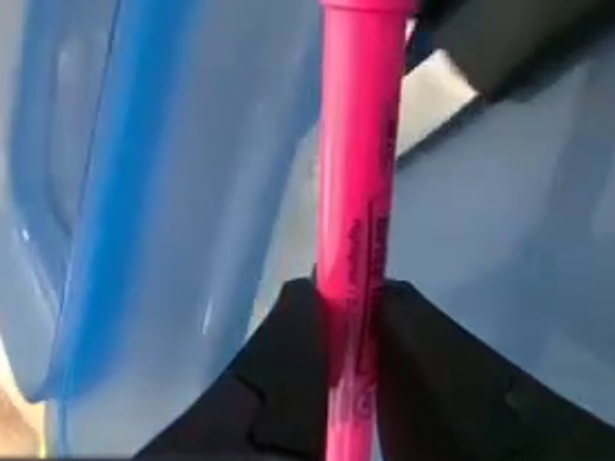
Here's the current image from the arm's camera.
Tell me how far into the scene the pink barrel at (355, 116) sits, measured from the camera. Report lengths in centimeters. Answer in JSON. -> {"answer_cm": 8.4}
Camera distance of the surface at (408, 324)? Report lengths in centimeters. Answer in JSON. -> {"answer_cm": 8.8}
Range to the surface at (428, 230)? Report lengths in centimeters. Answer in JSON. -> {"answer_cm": 12.5}
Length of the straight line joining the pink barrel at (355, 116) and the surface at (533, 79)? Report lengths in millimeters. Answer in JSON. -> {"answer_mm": 38}
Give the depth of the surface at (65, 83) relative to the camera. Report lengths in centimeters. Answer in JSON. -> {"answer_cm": 22.7}
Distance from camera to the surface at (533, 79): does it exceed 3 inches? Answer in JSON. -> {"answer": true}
